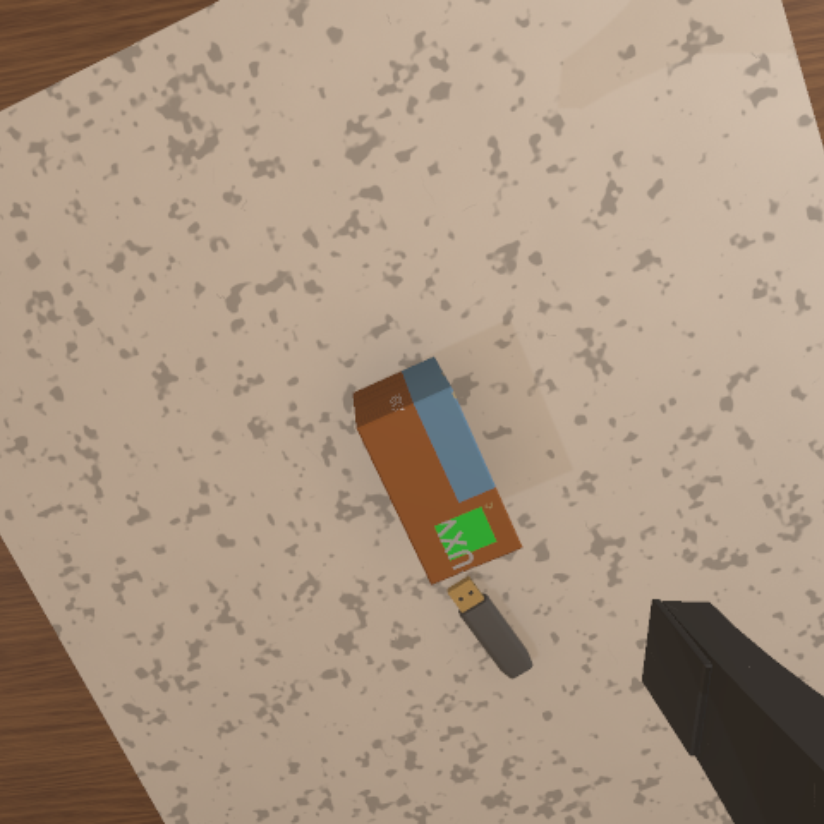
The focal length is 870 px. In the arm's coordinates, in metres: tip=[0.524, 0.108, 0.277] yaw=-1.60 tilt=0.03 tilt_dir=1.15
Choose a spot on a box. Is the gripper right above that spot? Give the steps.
Box: at (433, 471)
Spot straight below the gripper: (321, 328)
Offset right in the picture ≈ 0.043 m
Offset up in the picture ≈ -0.044 m
Picture right, in the arm's axes = (cos(yaw), sin(yaw)) = (cos(-1.60), sin(-1.60)) = (-0.029, -1.000)
Picture up, in the arm's axes = (-sin(yaw), cos(yaw)) = (1.000, -0.029)
Move = offset right · picture right + offset up · picture up = 0.043 · (-0.029, -1.000) + (-0.044) · (1.000, -0.029) = (-0.045, -0.042) m
Target = tip + move = (0.524, 0.108) + (-0.045, -0.042) = (0.479, 0.066) m
Length of the move = √((-0.045)² + (-0.042)²) = 0.062 m
Lined up (within 0.02 m)? 0.062 ≥ 0.02, so no
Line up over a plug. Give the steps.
Plug: at (490, 629)
Spot straight below the gripper: (321, 328)
Offset right in the picture ≈ 0.077 m
Offset up in the picture ≈ -0.135 m
Picture right, in the arm's axes = (cos(yaw), sin(yaw)) = (cos(-1.60), sin(-1.60)) = (-0.029, -1.000)
Picture up, in the arm's axes = (-sin(yaw), cos(yaw)) = (1.000, -0.029)
Move = offset right · picture right + offset up · picture up = 0.077 · (-0.029, -1.000) + (-0.135) · (1.000, -0.029) = (-0.137, -0.073) m
Target = tip + move = (0.524, 0.108) + (-0.137, -0.073) = (0.387, 0.035) m
Length of the move = √((-0.137)² + (-0.073)²) = 0.155 m
Already lined up (within 0.02 m)? 0.155 ≥ 0.02, so no
